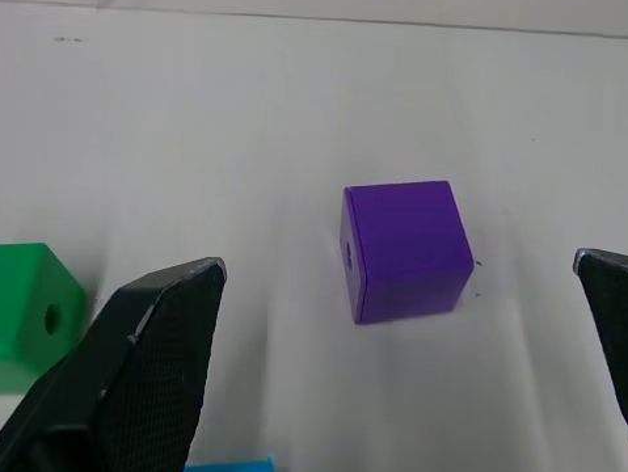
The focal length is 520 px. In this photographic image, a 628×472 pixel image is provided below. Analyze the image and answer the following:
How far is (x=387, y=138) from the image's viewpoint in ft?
0.621

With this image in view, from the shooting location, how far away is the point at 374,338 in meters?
0.147

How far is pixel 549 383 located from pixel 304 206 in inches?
3.62

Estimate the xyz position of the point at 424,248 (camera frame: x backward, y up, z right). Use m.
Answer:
(-0.128, -0.003, 0.028)

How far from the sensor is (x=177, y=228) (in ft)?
0.548

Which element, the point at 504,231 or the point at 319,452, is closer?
the point at 319,452

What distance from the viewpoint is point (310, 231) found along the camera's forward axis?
0.166 meters

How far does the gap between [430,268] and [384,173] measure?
0.203 feet

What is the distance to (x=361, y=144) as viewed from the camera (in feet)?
0.614

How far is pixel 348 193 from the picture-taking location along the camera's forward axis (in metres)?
0.138

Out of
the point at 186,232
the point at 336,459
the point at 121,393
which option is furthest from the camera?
the point at 186,232

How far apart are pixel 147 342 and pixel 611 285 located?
0.077 m

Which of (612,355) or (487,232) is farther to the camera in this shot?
(487,232)

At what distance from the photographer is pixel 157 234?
16.6 centimetres

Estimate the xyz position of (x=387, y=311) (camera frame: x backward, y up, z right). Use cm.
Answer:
(-14.2, -2.1, 2.1)

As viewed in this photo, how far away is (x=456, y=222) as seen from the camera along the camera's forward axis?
133 mm

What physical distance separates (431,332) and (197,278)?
8.2cm

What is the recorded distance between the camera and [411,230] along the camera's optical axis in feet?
0.430

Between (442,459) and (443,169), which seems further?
(443,169)

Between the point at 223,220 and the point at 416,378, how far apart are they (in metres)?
0.078

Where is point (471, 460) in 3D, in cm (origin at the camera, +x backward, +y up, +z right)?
(-12.9, -5.8, 4.0)

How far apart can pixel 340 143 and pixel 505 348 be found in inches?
3.59

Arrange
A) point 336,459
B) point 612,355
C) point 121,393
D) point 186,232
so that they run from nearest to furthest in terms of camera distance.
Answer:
point 121,393, point 612,355, point 336,459, point 186,232
